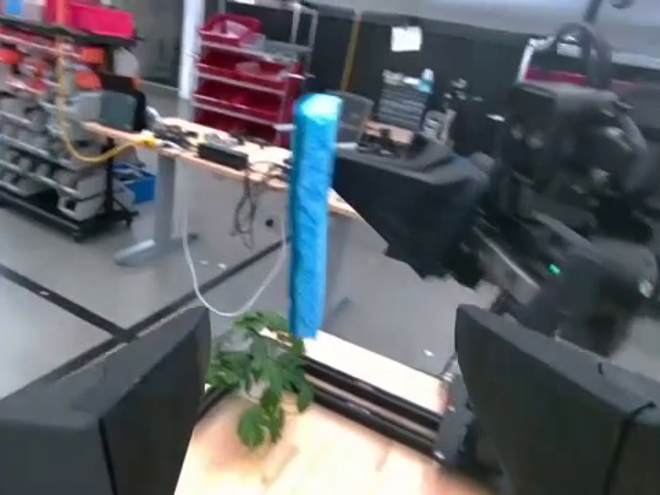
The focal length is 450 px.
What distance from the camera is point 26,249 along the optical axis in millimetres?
2492

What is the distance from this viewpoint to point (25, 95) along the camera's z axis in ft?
8.694

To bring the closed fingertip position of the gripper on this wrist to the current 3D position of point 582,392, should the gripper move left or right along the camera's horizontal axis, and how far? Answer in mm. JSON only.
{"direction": "right", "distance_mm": 36}

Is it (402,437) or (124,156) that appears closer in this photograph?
(402,437)

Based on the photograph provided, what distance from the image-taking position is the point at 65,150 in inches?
100.42

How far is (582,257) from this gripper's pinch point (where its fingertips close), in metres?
0.117

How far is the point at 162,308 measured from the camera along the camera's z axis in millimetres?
2270

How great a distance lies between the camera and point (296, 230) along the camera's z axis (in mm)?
193

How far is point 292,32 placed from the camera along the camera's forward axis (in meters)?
4.678

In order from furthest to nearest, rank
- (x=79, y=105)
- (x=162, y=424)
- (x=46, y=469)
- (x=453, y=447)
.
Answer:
1. (x=79, y=105)
2. (x=453, y=447)
3. (x=162, y=424)
4. (x=46, y=469)

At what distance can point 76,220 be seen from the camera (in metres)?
2.670

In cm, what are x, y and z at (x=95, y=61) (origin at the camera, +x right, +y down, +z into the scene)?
(-132.2, -105.0, 240.6)

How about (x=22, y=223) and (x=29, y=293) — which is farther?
(x=22, y=223)

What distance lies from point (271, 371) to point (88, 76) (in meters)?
2.487

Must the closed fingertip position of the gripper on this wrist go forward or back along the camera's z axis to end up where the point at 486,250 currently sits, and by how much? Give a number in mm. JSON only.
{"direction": "forward", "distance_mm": 112}

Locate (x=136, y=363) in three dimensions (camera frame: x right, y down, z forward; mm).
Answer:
(-32, 19, 72)

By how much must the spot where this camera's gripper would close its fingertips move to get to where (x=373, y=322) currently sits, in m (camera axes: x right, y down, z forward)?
(0.239, 0.409, 2.460)

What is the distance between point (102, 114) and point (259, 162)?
1007 millimetres

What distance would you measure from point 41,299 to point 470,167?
7.992 ft

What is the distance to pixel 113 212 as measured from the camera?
113.33 inches

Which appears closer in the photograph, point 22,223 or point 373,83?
point 22,223

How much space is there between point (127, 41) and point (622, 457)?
2.967 metres

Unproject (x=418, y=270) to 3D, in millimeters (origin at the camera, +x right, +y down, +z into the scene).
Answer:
(46, 12, 239)

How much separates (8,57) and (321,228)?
10.921 ft

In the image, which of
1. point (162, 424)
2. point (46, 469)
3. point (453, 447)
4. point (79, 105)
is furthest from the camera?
point (79, 105)

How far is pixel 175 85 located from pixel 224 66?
877mm

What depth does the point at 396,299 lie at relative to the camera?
2.903 metres
